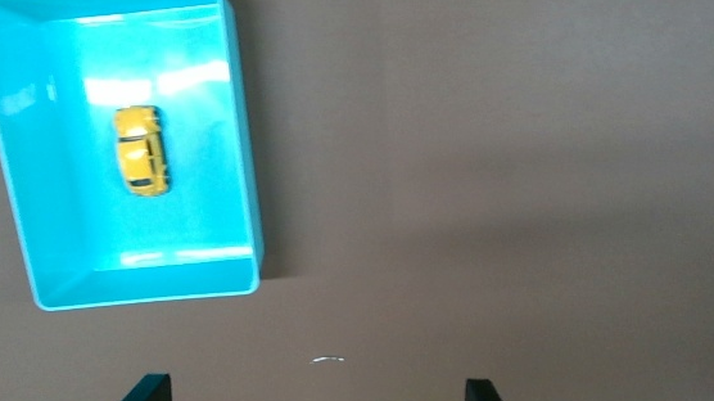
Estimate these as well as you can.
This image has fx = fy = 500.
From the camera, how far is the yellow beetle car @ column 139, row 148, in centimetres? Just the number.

55.7

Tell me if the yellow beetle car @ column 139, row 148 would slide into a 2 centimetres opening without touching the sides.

No.

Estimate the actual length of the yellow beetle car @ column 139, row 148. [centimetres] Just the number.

10.0

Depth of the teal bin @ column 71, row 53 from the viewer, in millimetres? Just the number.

566

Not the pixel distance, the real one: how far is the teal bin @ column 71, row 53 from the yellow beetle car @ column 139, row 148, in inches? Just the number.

5.5

